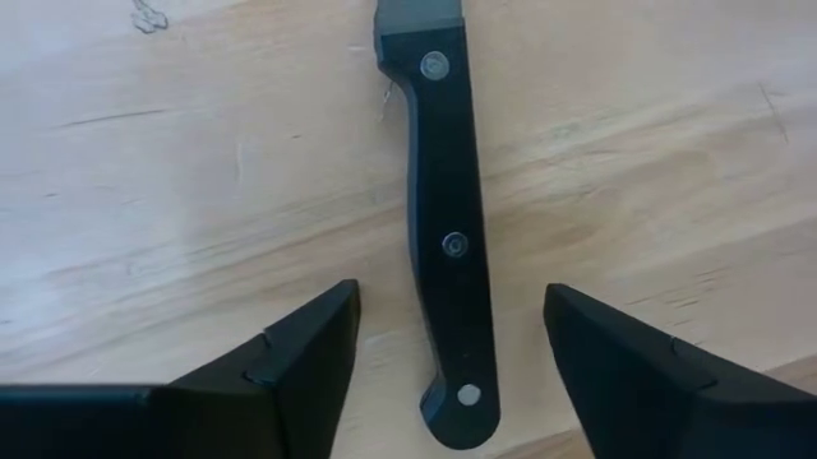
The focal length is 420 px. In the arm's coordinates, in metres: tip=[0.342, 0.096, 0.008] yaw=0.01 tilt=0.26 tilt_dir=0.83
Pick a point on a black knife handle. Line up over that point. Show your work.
Black knife handle: pixel (449, 191)
Spot straight below the gripper: (449, 305)
Offset right in the image ≈ -0.005 m
Offset up in the image ≈ 0.030 m
Image right, in the arm's axes = (cos(yaw), sin(yaw)) = (cos(0.01), sin(0.01)) = (1.000, 0.010)
Image up, in the arm's axes = (-sin(yaw), cos(yaw)) = (-0.010, 1.000)
Move = offset right × image right + offset up × image up = -0.005 × (1.000, 0.010) + 0.030 × (-0.010, 1.000) = (-0.005, 0.030) m
New position = tip + move = (0.342, 0.096) + (-0.005, 0.030) = (0.337, 0.126) m
Length of the move = √((-0.005)² + 0.030²) = 0.030 m
Lined up before the move (within 0.02 m)? 0.030 ≥ 0.02, so no
